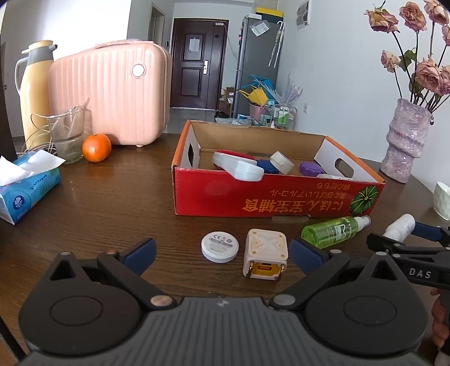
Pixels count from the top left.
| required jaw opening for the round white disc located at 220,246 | 4.0 centimetres. |
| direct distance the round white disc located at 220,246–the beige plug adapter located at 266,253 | 5.3 centimetres. |
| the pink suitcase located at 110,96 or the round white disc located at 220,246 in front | The round white disc. |
